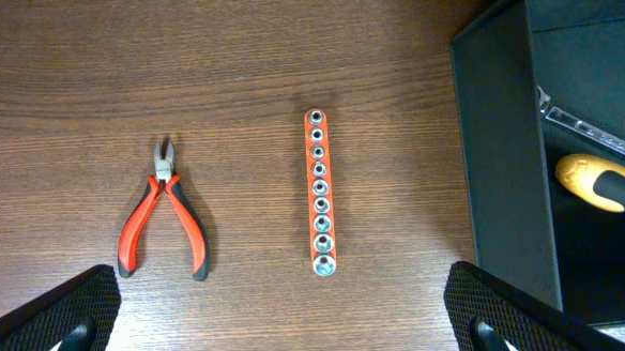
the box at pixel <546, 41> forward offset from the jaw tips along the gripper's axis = 19.5 centimetres.
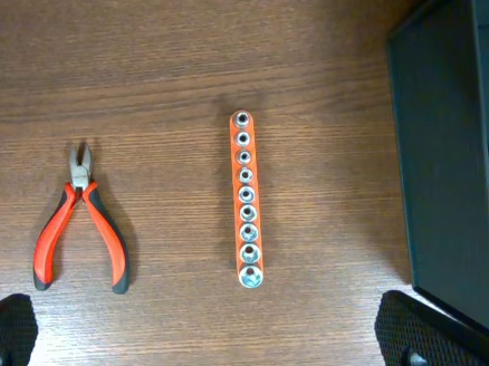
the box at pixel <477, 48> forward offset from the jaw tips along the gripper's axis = 11.4 centimetres.
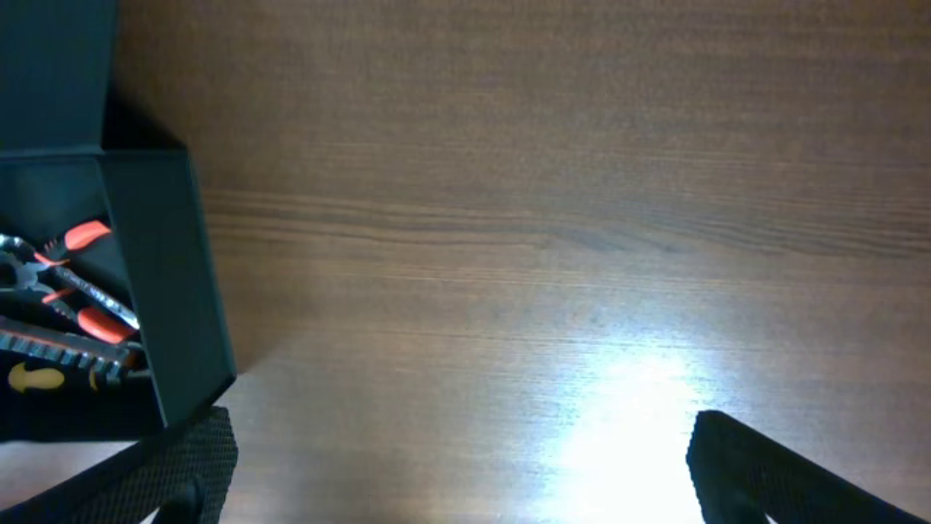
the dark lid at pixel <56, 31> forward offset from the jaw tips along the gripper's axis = 21.9 centimetres.
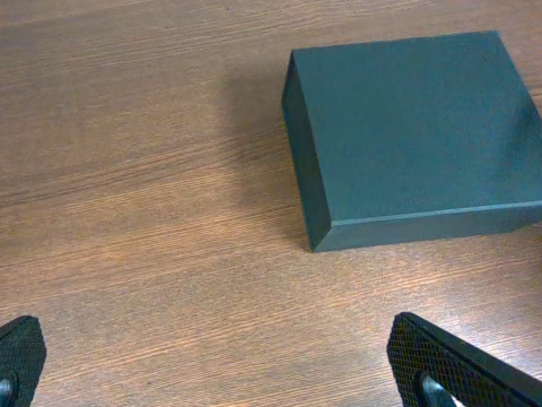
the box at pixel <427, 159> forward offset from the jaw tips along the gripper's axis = 21.9 centimetres.
